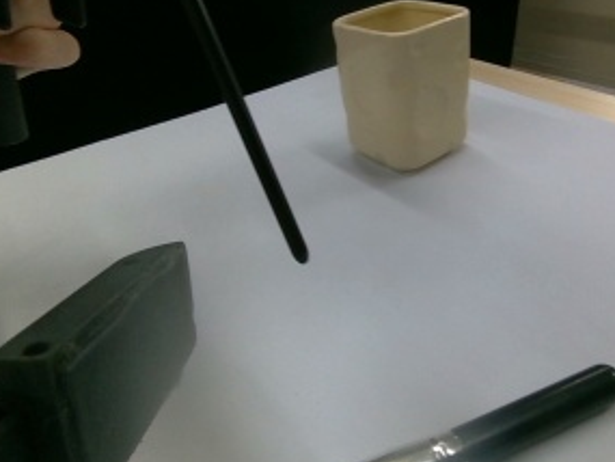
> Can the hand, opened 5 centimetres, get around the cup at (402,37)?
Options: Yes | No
No
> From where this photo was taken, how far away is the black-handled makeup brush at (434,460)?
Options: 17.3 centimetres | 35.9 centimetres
17.3 centimetres
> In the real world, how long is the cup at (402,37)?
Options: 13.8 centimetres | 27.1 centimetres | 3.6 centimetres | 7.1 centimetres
13.8 centimetres
